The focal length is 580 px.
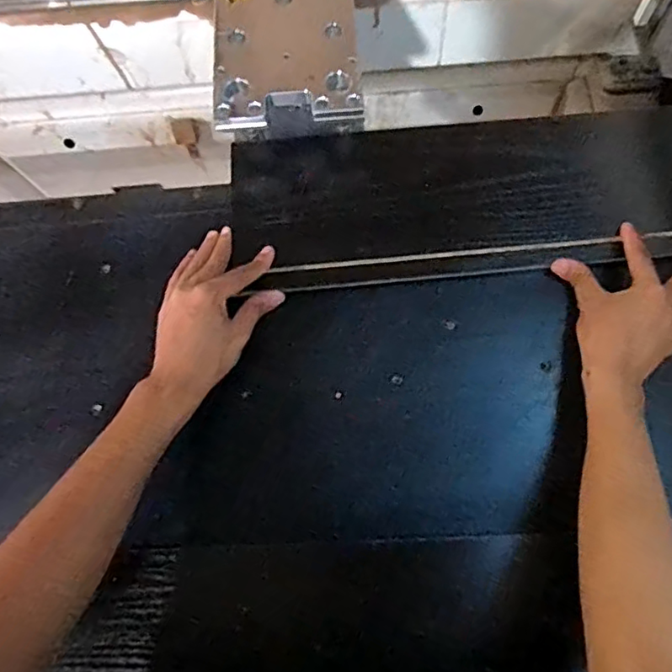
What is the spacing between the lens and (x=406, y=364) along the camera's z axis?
0.562 meters

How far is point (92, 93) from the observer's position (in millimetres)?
887

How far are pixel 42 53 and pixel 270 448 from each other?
0.650 metres

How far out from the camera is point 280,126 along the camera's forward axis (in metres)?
0.608

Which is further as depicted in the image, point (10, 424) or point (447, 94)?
point (447, 94)

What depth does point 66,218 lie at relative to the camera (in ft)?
2.070

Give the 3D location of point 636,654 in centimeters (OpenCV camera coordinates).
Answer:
(18.3, 19.0, 35.1)

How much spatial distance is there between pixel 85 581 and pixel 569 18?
2.806ft

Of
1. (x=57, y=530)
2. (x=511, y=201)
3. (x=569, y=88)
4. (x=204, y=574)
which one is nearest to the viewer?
(x=57, y=530)

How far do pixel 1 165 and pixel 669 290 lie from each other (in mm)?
1054

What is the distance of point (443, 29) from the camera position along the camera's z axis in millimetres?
774

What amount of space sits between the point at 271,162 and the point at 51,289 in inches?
9.96

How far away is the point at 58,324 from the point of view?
59.5 cm

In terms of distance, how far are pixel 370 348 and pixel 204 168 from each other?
60.9 centimetres

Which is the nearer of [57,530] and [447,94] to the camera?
[57,530]

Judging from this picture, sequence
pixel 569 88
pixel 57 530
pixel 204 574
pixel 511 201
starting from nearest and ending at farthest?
pixel 57 530 < pixel 204 574 < pixel 511 201 < pixel 569 88

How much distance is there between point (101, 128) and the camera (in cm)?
98.1

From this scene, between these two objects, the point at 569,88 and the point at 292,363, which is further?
the point at 569,88

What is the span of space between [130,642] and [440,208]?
18.76 inches

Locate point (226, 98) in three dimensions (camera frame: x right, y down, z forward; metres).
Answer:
(-0.102, -0.232, 0.557)

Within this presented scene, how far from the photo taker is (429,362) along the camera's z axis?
0.561 m

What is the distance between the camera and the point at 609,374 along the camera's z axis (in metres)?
0.479

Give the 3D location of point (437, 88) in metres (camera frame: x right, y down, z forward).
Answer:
(0.174, -0.416, 0.924)
